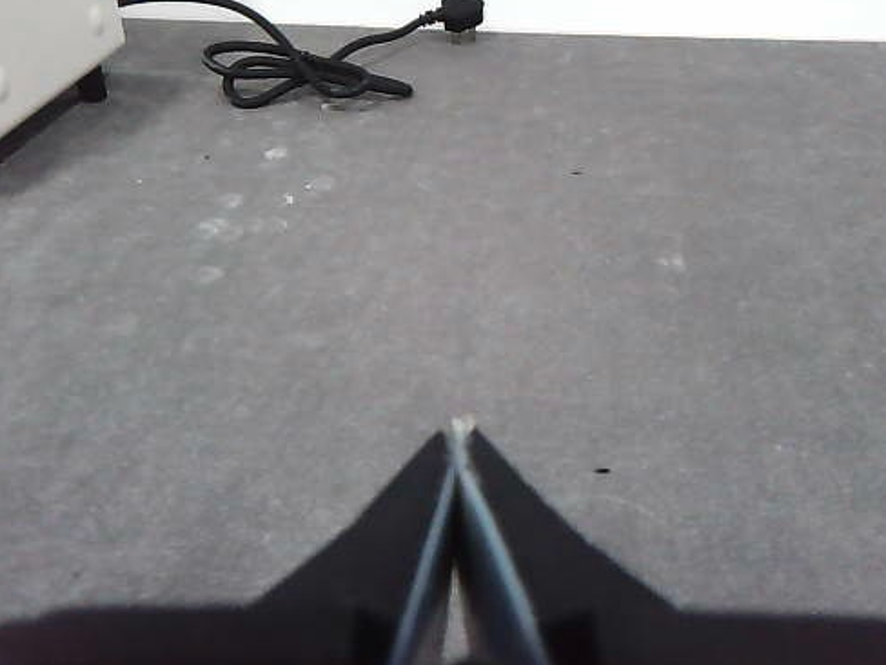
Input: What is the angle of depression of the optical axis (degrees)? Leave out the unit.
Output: 37
